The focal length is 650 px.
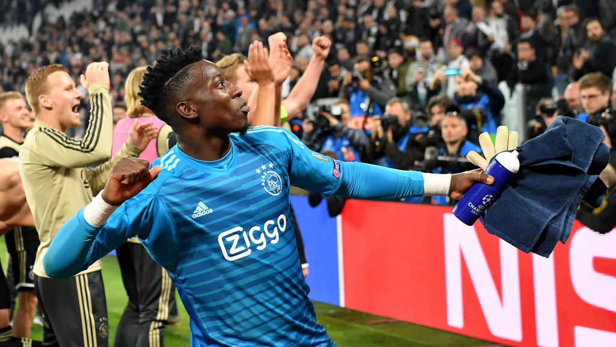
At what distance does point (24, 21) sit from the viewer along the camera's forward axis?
28.0 metres

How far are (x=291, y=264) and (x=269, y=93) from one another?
114 centimetres

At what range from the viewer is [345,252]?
5707mm

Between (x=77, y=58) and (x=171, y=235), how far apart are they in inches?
788

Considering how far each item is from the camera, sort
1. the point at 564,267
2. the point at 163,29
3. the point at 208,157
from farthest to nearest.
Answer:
the point at 163,29 > the point at 564,267 > the point at 208,157

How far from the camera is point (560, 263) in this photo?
154 inches

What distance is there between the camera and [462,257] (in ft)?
15.0

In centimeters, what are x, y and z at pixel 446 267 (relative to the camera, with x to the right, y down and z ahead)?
(100, 68, 470)

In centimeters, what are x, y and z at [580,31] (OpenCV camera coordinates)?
(343, -179, 817)

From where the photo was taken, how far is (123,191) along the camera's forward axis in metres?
1.94

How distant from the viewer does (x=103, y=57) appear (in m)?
21.5

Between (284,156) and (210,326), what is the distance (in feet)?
2.11

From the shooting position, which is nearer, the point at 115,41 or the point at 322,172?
the point at 322,172

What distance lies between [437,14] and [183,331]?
6.90m

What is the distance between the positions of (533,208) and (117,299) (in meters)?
5.69

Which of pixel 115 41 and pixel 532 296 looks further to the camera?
pixel 115 41

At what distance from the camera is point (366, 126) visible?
805 cm

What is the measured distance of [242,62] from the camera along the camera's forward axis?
3668 mm

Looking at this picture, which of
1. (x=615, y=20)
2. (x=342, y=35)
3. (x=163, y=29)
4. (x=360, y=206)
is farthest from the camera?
(x=163, y=29)

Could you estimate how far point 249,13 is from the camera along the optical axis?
16.6 meters

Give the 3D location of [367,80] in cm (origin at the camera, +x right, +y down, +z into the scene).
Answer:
(80, -126, 877)

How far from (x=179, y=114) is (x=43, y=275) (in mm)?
1636

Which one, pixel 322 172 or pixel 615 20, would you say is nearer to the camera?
pixel 322 172
